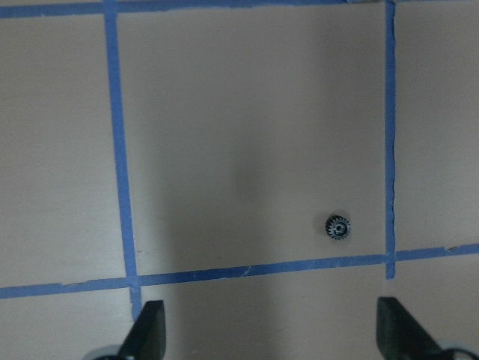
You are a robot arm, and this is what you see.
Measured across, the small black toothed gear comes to 0.024 metres.
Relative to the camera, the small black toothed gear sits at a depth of 0.340 metres.
